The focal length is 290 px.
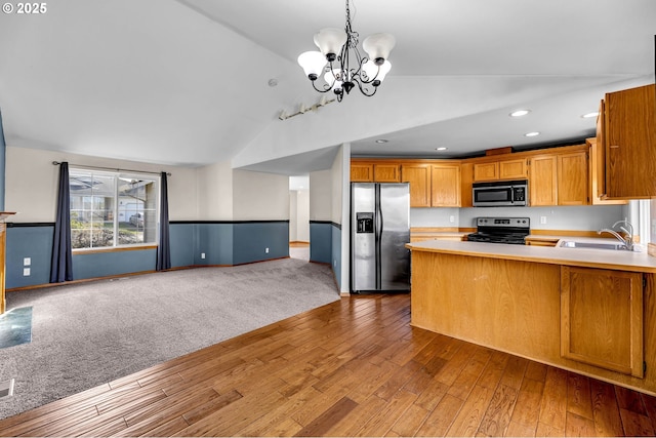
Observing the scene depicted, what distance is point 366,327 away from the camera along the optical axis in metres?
2.96

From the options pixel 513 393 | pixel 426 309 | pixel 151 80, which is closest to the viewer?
pixel 513 393

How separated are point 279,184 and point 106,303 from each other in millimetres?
4480

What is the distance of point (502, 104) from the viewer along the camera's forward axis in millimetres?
2797

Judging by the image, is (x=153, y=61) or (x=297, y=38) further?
(x=153, y=61)

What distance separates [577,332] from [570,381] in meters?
0.35

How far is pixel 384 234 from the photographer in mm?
4297

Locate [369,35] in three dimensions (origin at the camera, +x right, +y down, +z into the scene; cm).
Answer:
(28, -124, 195)

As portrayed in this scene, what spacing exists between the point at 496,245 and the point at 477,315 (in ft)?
2.42

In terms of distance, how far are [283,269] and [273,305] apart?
2452mm

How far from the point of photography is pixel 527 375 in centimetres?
211

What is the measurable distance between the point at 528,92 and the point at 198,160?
5779 mm

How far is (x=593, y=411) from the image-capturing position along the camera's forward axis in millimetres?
1706

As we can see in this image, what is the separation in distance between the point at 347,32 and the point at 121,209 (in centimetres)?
576

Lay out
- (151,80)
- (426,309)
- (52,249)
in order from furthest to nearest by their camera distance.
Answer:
(52,249), (151,80), (426,309)

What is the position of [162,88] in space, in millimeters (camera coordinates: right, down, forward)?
(-2201, -1731, 3824)

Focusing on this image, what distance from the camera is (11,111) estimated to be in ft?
12.1

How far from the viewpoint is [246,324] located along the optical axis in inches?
121

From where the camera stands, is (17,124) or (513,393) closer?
(513,393)

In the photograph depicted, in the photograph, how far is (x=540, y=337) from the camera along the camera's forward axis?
91.4 inches

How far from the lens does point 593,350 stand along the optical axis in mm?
2080

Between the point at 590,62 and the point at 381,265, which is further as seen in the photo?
the point at 381,265

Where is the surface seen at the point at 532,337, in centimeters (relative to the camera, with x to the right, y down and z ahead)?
(168, 98, 236)
